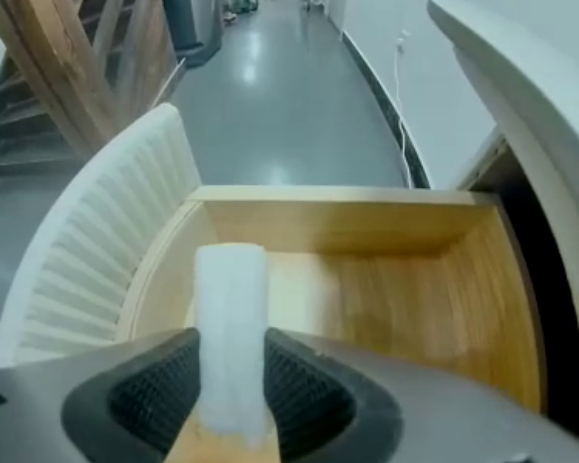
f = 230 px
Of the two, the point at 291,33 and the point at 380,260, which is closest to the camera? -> Going with the point at 380,260.
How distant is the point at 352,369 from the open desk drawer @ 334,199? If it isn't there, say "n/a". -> Just about 13.0 cm.
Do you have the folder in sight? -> no
